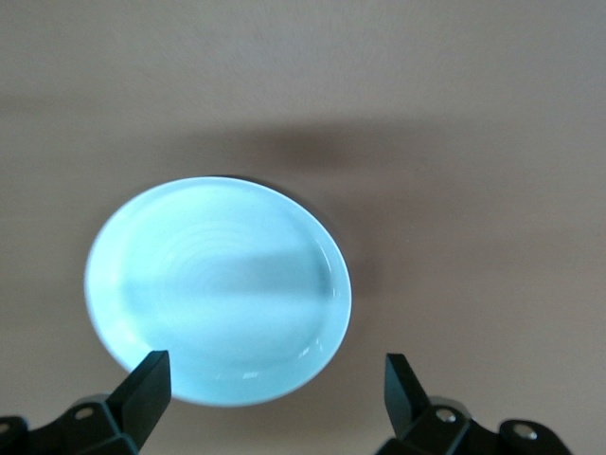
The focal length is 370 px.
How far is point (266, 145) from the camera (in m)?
0.24
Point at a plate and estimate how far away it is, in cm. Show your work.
Position in the image: (213, 270)
Edges: (104, 224), (333, 355)
Size in pixels = sqrt((333 - 104)^2 + (355 - 224)^2) = 264 px
Actual size ≈ 19.2 cm
Distance from the camera = focal length * actual size / size in pixels = 370 * 19.2 / 264 = 26.9 cm
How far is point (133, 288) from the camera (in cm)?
27.1
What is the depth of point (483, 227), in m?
0.26
